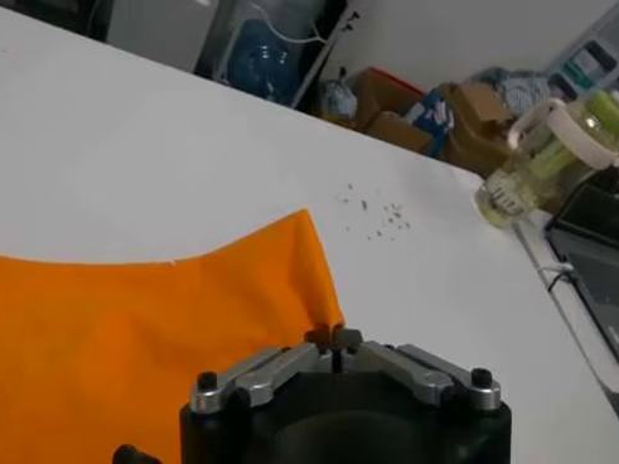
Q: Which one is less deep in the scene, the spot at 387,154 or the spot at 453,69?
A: spot at 387,154
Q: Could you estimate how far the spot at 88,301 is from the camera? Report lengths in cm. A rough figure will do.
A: 28
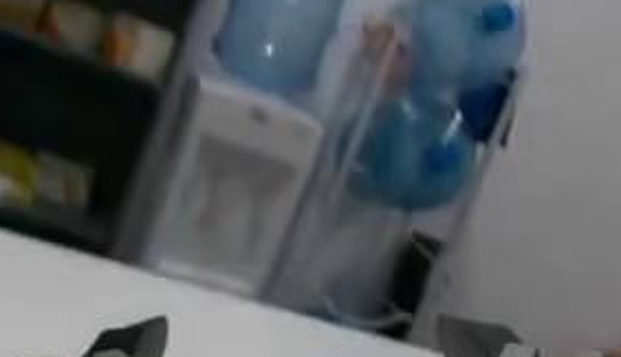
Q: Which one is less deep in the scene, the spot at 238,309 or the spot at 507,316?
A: spot at 238,309
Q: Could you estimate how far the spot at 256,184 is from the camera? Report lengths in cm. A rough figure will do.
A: 165
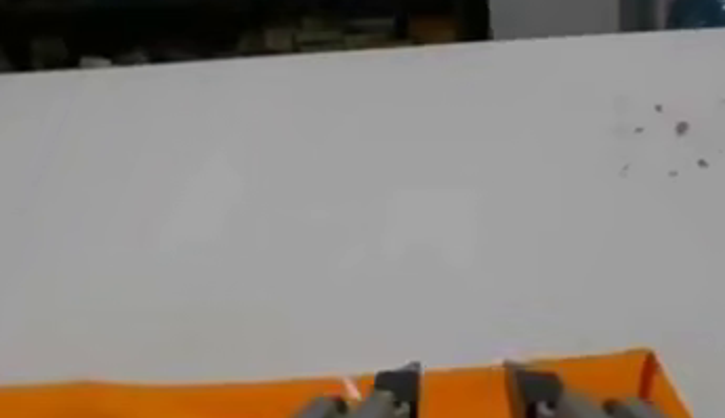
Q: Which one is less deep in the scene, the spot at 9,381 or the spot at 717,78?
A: spot at 9,381
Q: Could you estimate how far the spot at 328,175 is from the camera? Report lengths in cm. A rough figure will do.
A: 52
